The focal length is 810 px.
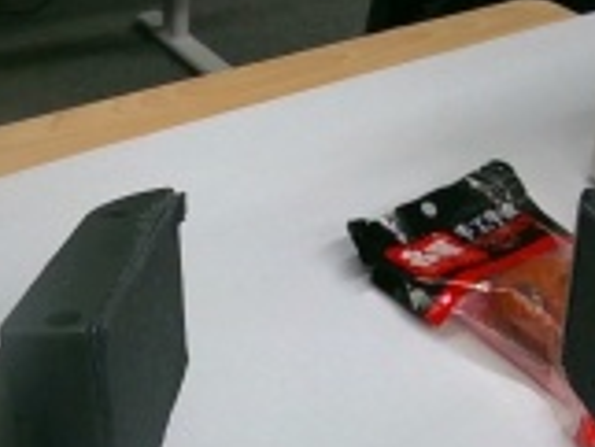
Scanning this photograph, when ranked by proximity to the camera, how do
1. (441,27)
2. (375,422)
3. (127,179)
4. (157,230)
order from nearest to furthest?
1. (157,230)
2. (375,422)
3. (127,179)
4. (441,27)

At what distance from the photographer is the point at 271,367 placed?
1.055ft

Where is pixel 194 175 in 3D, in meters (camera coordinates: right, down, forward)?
(-0.054, -0.024, 0.426)

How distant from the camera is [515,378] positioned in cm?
32.9

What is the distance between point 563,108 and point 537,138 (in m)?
0.053

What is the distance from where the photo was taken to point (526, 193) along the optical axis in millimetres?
425

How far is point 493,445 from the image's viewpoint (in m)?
0.299

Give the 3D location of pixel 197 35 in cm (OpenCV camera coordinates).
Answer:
(-24.9, -47.1, 208.2)

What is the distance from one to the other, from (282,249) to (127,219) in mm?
284

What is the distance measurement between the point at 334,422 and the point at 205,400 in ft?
0.165

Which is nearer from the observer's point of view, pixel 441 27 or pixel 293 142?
pixel 293 142

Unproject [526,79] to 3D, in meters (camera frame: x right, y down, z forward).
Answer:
(0.160, -0.099, 0.562)

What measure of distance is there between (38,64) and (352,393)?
1760 millimetres

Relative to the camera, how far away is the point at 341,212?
412mm

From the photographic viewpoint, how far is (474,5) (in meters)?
1.629

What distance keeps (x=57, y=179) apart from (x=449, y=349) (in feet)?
0.700

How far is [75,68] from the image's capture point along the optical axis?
6.250ft

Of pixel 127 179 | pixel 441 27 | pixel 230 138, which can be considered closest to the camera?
pixel 127 179

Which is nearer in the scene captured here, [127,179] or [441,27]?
[127,179]

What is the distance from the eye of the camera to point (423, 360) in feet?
1.089

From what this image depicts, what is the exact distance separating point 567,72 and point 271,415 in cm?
39.1

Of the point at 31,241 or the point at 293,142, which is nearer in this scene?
the point at 31,241

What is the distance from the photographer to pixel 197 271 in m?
0.365
